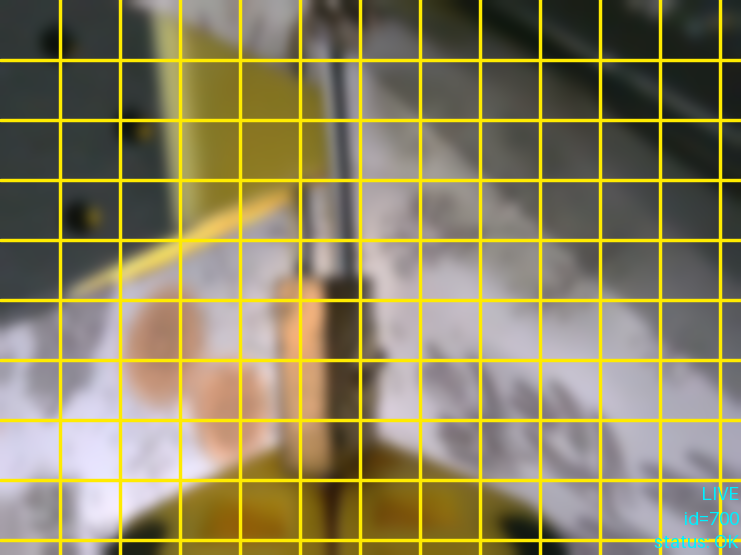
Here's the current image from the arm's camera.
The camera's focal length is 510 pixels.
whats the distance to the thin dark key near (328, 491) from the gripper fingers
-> 0.022 m.
